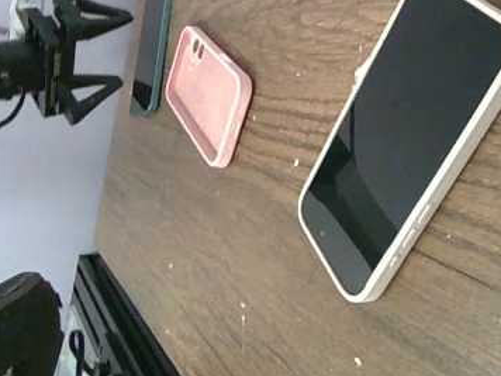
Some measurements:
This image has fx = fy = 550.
Sorting detections by x ascending, would the phone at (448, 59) come before or after an object sitting exactly at the image centre? Answer: after
If the phone were slid straight up to the top edge of the photo, would it still be in the left half? Answer: no
